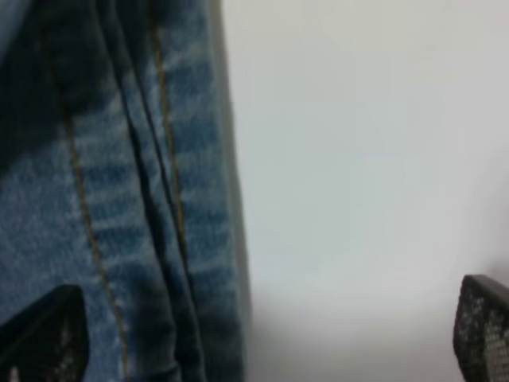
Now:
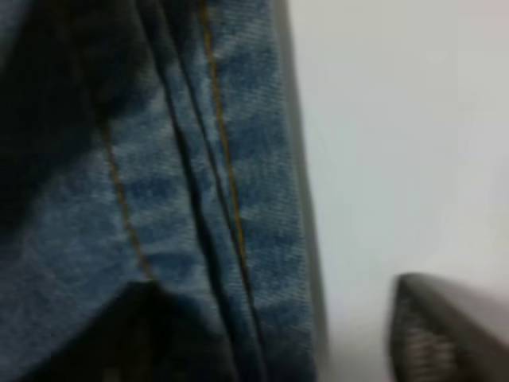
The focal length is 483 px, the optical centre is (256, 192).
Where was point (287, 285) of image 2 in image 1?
[217, 254]
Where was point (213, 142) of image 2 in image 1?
[160, 137]
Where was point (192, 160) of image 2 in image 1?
[142, 152]
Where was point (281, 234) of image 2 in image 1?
[212, 213]
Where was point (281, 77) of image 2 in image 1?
[216, 88]
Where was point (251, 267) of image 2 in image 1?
[189, 240]
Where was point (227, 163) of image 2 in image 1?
[170, 155]
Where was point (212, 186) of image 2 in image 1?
[158, 173]
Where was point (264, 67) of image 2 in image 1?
[202, 79]
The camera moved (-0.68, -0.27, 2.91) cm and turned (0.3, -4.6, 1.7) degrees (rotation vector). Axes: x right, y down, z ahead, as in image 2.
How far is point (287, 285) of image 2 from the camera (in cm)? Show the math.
In image 1: (217, 254)
Lens distortion: small
Corrected for the turn = (217, 254) rotated by (-0.3, 4.6, -1.7) degrees = (258, 257)
Shift in x = 258 − 287 = -29 px
Pixels from centre = 258 − 256 = 2 px
Depth = (focal length × move right − pixels from centre × move ahead) / shift = (483 × (-0.68) − 2 × 2.91) / (-29) = (-328.44 − 5.82) / (-29) = -334.26 / (-29) = 11.5 cm
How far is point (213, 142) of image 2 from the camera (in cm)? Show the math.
In image 1: (160, 137)
Lens distortion: small
Corrected for the turn = (160, 137) rotated by (-0.3, 4.6, -1.7) degrees = (198, 143)
Shift in x = 198 − 213 = -15 px
Pixels from centre = 198 − 256 = -58 px
Depth = (focal length × move right − pixels from centre × move ahead) / shift = (483 × (-0.68) − (-58) × 2.91) / (-15) = (-328.44 − (-168.78)) / (-15) = -159.66 / (-15) = 10.6 cm
